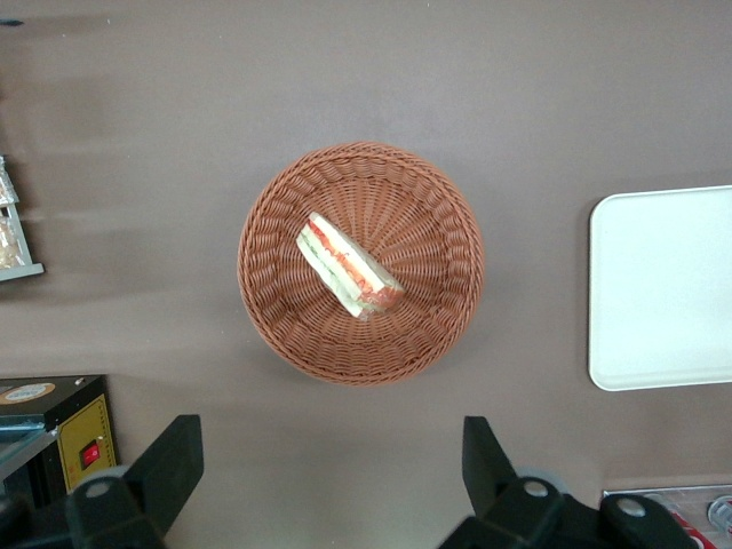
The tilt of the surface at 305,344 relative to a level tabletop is 56°.
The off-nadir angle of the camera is 10°.
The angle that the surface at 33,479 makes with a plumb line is 57°.
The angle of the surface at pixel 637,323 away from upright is 89°.
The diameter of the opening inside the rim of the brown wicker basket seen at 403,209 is 27.4 centimetres.
